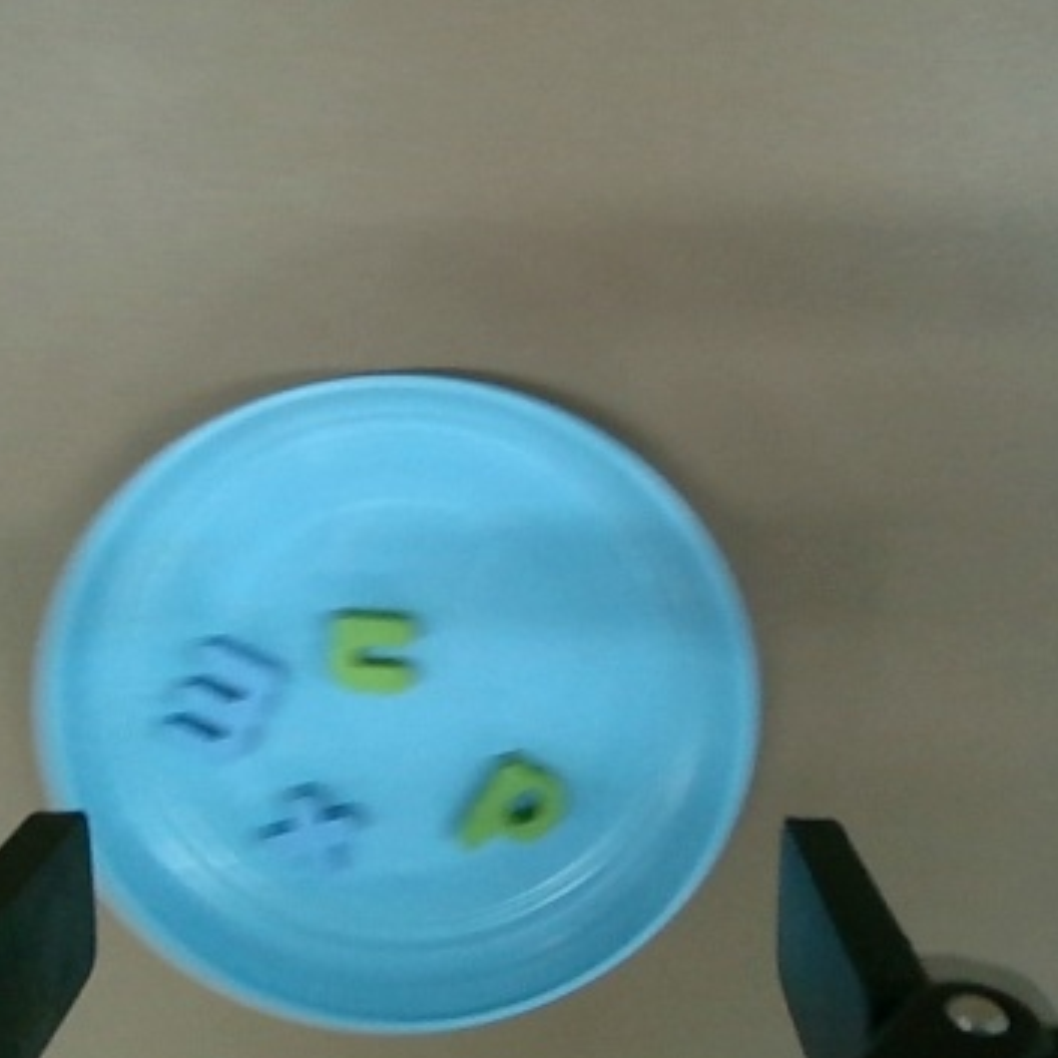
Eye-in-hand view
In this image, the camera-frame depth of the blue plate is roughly 13.4 inches.
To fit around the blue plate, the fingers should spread 7.8 inches.
